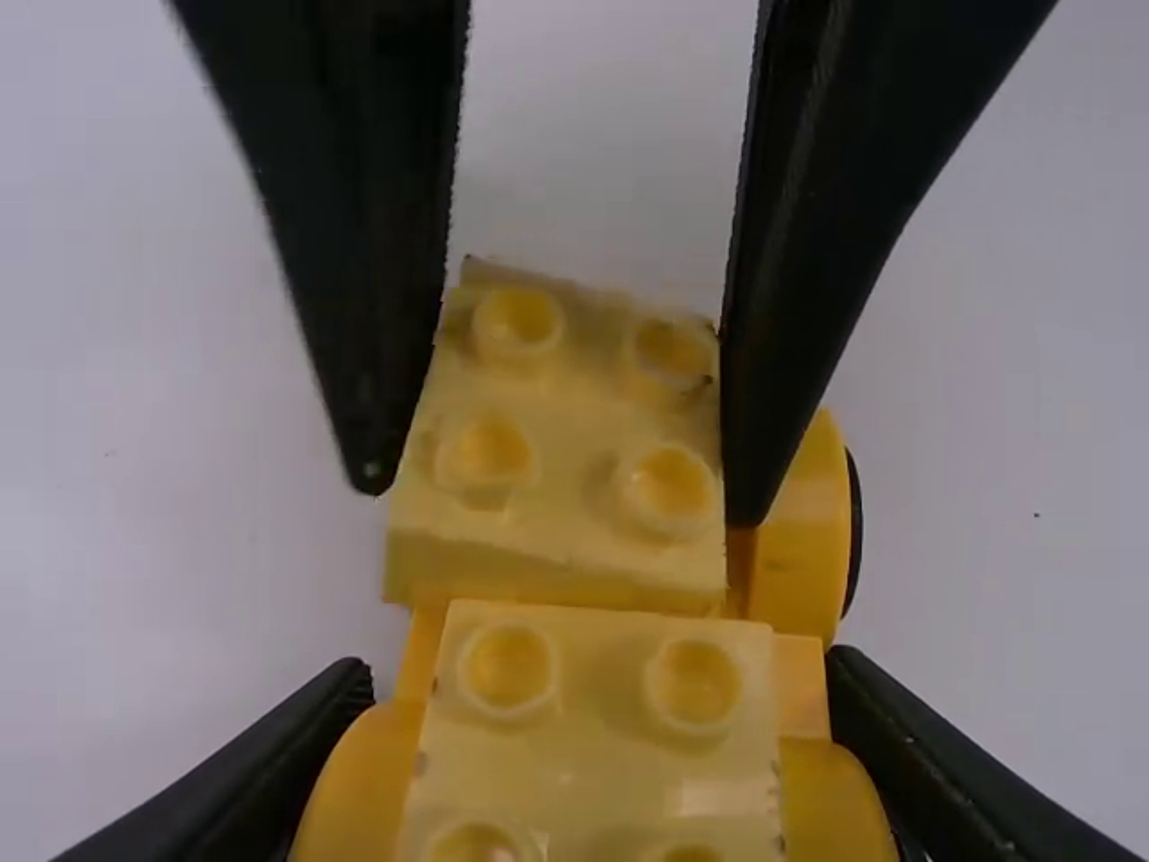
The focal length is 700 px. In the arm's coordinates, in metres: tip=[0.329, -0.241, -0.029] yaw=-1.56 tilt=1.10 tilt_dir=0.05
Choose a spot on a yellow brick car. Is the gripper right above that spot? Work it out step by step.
Yellow brick car: pixel (602, 710)
Spot straight below the gripper: (593, 692)
Gap right in the image ≈ 0.003 m
Gap up in the image ≈ -0.011 m
Image right, in the arm's axes = (cos(yaw), sin(yaw)) = (cos(-1.56), sin(-1.56)) = (0.011, -1.000)
Image up, in the arm's axes = (-sin(yaw), cos(yaw)) = (1.000, 0.011)
Move = gap right · image right + gap up · image up = 0.003 · (0.011, -1.000) + (-0.011) · (1.000, 0.011) = (-0.011, -0.003) m
New position = tip + move = (0.329, -0.241) + (-0.011, -0.003) = (0.318, -0.244) m
Length of the move = √((-0.011)² + (-0.003)²) = 0.011 m
Lined up (within 0.02 m)? 0.011 < 0.02, so yes
